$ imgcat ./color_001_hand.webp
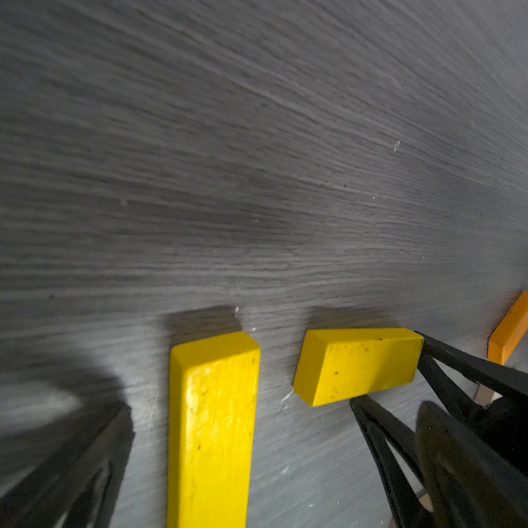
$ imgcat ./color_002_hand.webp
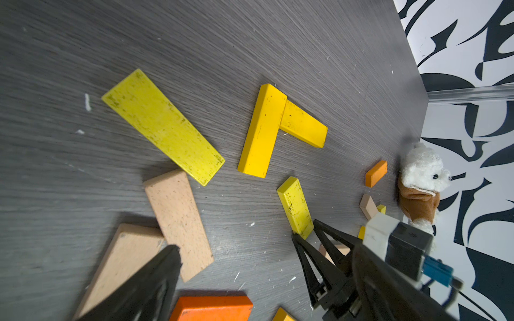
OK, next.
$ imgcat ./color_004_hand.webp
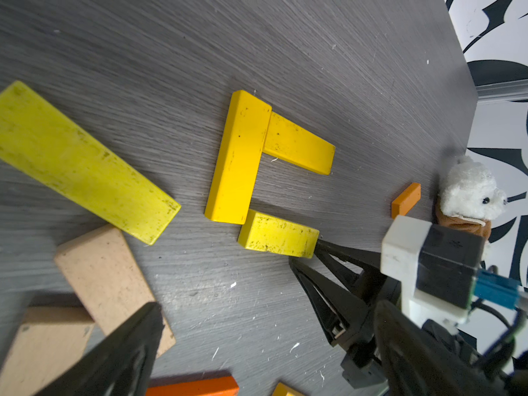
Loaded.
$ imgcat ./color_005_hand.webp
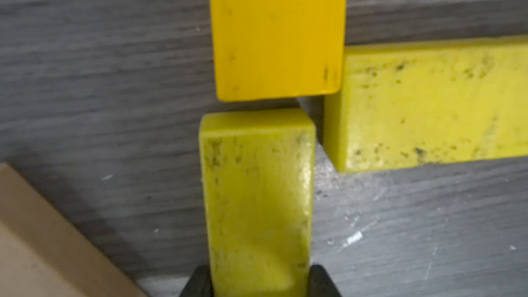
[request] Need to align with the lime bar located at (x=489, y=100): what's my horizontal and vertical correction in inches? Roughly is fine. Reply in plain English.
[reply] The end effector points straight at the lime bar located at (x=489, y=100) after shifting 2 inches right and 2 inches up.
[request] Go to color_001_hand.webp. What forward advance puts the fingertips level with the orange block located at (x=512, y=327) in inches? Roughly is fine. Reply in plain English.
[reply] Depth-wise, along the approach, the orange block located at (x=512, y=327) lies in front of the fingers by 7 inches.
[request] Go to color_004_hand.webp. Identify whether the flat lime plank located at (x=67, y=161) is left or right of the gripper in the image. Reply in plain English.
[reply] With the gripper as reference, the flat lime plank located at (x=67, y=161) sits to the left.
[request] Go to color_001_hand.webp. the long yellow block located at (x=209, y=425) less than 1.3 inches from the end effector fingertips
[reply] yes
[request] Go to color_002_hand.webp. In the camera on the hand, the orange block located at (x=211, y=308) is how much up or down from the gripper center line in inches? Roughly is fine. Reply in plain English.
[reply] The up/down move of the end effector in its own frame that lines it up with the orange block located at (x=211, y=308) is 5 inches down.
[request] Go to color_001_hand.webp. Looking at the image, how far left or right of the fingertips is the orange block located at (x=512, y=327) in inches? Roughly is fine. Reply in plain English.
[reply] Measured left/right from the fingertips, the orange block located at (x=512, y=327) sits 10 inches right.
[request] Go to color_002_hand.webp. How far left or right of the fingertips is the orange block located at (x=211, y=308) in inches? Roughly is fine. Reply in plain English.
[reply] Taken left-right from the claw, the orange block located at (x=211, y=308) is located 2 inches left.
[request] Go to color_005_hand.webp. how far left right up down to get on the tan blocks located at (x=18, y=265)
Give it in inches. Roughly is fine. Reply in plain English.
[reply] To center the tan blocks located at (x=18, y=265) on the tool axis, the gripper moves 2 inches left and 1 inch up.
